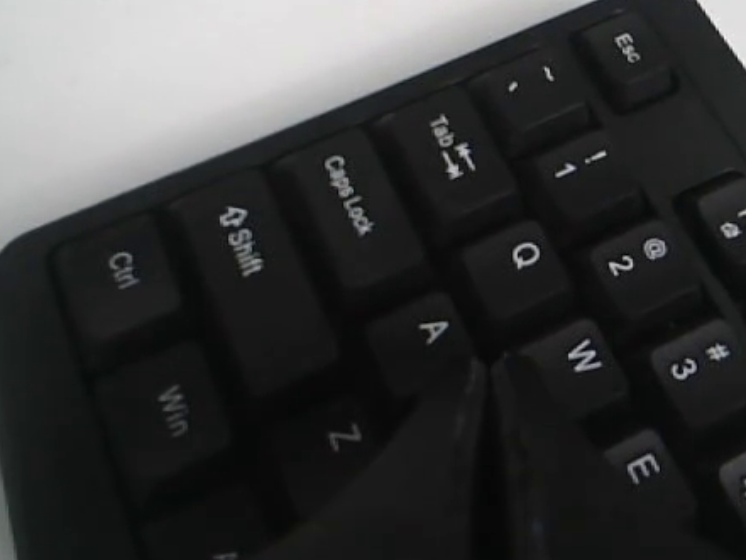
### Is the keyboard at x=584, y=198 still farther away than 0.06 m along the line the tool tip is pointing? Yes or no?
no

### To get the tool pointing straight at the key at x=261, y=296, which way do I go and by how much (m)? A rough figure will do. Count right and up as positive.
(-0.04, 0.02)

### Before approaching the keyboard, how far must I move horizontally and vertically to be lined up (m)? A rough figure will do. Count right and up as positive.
(0.02, 0.03)

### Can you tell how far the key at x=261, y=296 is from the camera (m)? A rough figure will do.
0.13

